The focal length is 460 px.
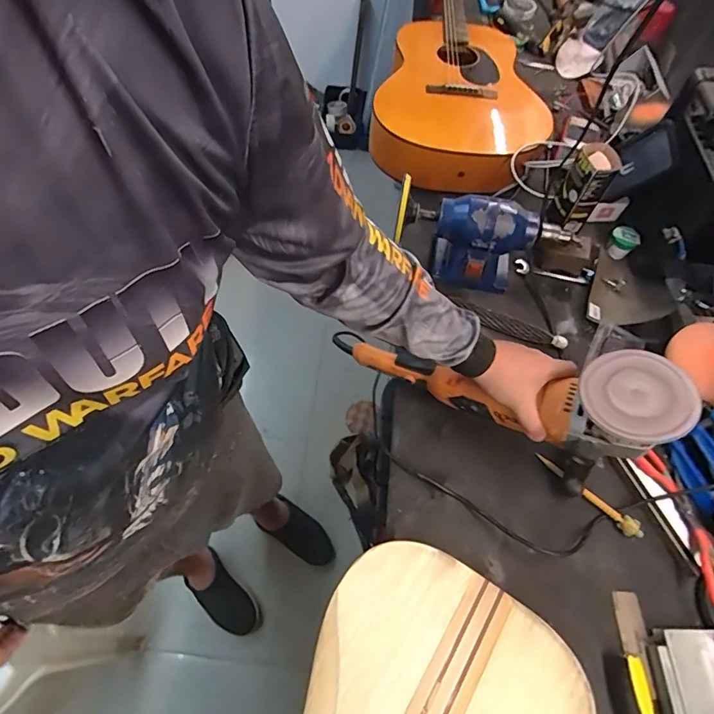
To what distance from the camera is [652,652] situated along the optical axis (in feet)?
1.86

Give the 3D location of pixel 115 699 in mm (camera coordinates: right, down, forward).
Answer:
(-611, 866, 1152)

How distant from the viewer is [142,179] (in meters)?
0.20

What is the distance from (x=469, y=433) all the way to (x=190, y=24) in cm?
63.2

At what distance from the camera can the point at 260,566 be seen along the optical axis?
1.28 meters

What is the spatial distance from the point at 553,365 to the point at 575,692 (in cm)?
38.1

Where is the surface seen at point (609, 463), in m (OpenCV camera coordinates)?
(0.384, 0.162, 0.695)

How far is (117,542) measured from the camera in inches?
13.97

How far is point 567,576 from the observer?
0.61 meters

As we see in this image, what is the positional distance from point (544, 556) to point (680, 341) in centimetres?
41.9

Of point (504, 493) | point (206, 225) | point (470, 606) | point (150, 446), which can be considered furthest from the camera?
point (504, 493)

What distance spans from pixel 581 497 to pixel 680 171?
1.791 feet

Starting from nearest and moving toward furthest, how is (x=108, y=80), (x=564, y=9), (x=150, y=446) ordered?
(x=108, y=80)
(x=150, y=446)
(x=564, y=9)

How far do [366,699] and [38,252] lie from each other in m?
0.56

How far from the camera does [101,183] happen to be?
19.2 cm

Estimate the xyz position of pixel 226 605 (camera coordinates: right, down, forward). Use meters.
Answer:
(-0.347, 0.663, 1.215)

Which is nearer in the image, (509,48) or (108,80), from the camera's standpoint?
(108,80)

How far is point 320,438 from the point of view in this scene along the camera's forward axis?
1.46 meters

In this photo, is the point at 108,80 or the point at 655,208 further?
the point at 655,208

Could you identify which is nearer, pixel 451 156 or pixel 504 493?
pixel 504 493

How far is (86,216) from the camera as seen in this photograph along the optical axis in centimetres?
19.4

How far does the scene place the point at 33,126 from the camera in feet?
0.55

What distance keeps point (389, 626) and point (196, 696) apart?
2.952ft
